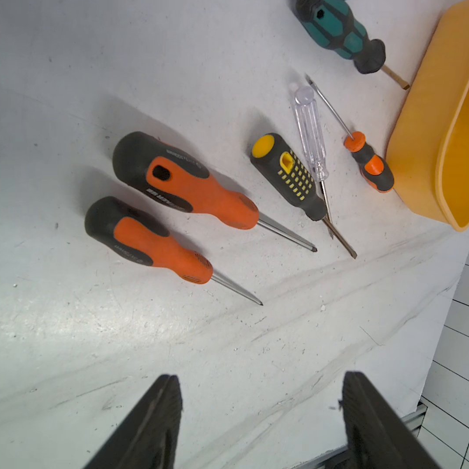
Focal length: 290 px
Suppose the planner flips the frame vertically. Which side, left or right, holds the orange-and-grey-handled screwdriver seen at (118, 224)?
Left.
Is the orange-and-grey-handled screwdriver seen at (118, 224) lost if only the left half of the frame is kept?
No.
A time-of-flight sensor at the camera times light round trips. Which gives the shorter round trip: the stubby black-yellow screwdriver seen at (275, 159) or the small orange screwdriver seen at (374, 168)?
The stubby black-yellow screwdriver.
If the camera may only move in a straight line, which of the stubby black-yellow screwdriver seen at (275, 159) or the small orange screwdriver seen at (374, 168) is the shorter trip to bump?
The stubby black-yellow screwdriver.
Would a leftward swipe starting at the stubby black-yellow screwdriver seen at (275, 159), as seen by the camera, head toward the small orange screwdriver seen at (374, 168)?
No.
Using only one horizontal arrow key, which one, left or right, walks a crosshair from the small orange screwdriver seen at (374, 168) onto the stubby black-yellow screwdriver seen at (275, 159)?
Left.
